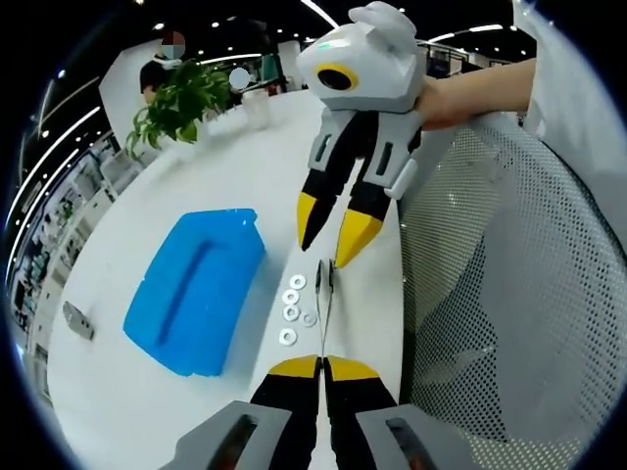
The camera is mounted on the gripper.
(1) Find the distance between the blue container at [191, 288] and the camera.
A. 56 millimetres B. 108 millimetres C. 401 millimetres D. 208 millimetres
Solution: D.
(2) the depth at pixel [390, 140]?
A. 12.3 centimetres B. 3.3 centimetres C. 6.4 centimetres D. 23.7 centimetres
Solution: A.
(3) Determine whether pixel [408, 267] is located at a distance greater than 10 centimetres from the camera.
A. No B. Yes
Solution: B.
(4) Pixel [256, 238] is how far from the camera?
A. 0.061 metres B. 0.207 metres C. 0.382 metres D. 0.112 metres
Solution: B.
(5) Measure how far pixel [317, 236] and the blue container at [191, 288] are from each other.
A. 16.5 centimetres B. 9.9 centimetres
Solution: A.
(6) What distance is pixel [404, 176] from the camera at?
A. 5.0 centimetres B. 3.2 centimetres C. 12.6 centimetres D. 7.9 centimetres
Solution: C.
